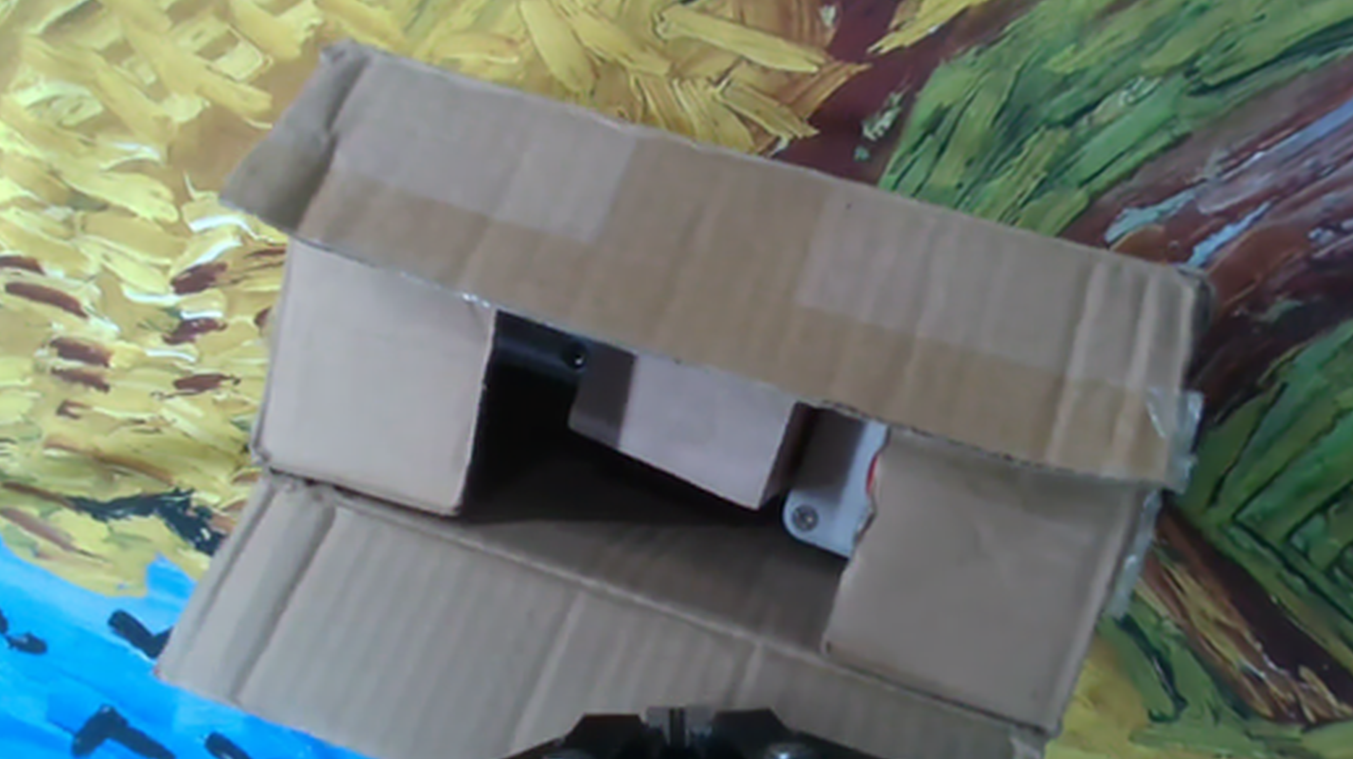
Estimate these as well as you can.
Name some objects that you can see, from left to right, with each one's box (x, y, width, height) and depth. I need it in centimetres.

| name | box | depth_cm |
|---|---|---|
| cardboard box | [568, 345, 241, 163] | 31.4 |
| white plastic part | [782, 411, 105, 146] | 33.6 |

